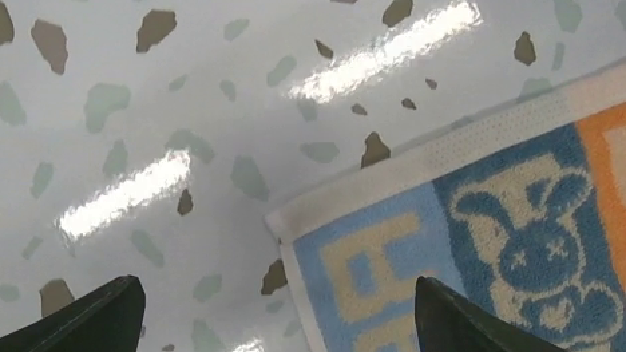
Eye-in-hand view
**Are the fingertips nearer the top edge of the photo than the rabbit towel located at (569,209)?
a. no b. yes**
a.

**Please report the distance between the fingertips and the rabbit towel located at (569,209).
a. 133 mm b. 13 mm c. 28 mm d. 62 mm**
a.

